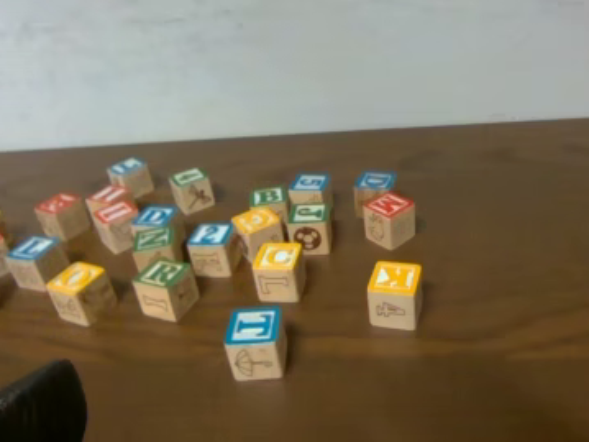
Can I get the width of the cube at (163,285)? Answer in inches. Number only. 1.6
Width of the wooden block at (392,293) please. Answer in inches. Number only. 1.3
What depth does the camera see the wooden block at (392,293) at? Answer in inches. Number only. 12.9
